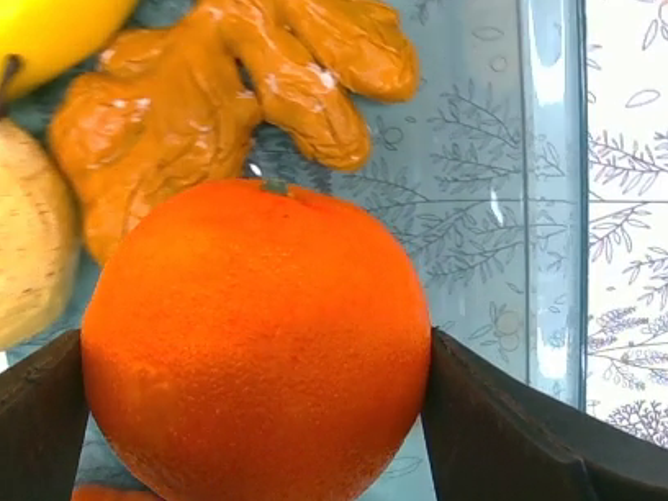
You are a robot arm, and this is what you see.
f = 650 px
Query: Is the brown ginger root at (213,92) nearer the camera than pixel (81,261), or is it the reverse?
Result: The brown ginger root at (213,92) is the nearer one.
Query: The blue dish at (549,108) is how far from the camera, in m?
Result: 0.240m, roughly.
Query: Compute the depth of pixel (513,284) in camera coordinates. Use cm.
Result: 25.3cm or so.
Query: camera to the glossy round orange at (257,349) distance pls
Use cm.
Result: Somewhere near 11.2cm.
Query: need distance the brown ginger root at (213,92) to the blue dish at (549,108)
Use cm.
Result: Roughly 12.0cm in a straight line.
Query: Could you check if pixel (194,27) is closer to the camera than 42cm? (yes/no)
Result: Yes.
